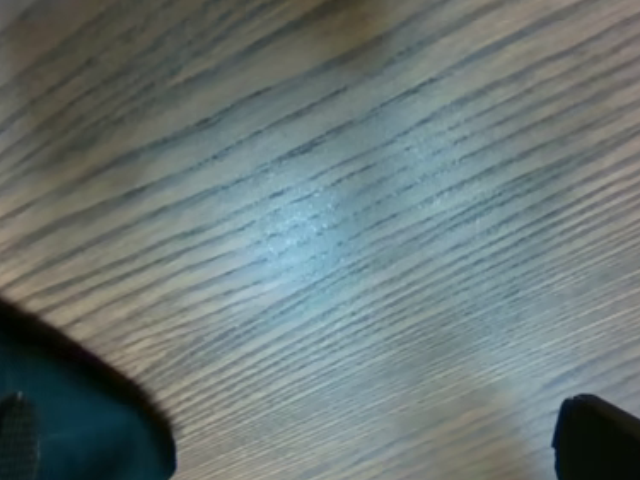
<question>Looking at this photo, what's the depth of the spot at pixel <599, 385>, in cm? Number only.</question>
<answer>21.8</answer>
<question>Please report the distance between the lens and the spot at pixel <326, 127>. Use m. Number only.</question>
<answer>0.136</answer>
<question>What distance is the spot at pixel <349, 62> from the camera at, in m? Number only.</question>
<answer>0.126</answer>
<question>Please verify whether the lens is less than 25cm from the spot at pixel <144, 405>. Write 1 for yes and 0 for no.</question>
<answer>1</answer>
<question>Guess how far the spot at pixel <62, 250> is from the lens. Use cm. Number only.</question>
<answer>14.8</answer>
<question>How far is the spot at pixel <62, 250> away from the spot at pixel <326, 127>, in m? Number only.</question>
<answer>0.079</answer>
